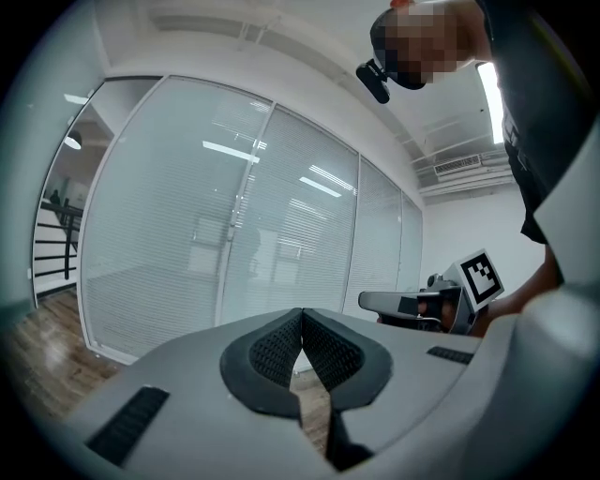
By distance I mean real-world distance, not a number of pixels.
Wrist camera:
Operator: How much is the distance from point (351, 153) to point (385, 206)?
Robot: About 86.7 centimeters.
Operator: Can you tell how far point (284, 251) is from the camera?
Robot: About 106.4 centimeters.
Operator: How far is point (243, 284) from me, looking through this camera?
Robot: About 91.4 centimeters.
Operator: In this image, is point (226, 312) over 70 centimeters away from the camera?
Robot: Yes.
